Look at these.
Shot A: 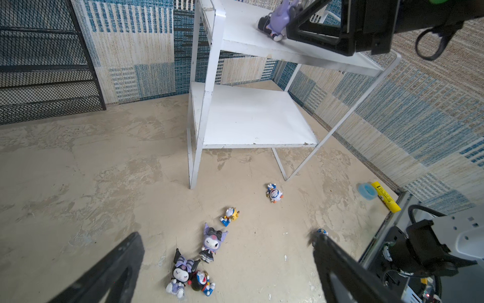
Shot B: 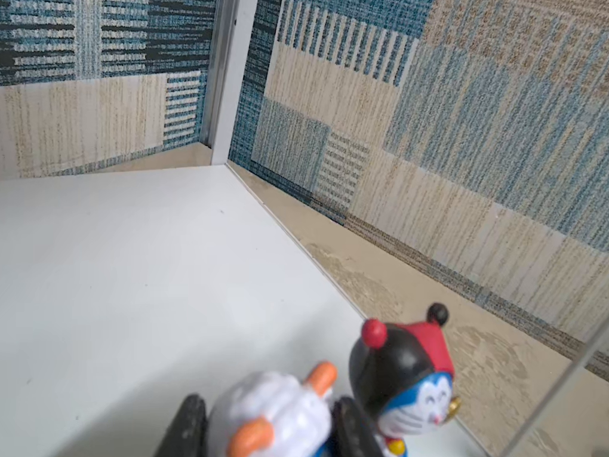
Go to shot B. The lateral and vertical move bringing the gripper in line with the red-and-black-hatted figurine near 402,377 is 32 mm to the right and 2 mm up.
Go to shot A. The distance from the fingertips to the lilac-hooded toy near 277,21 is 236 mm.
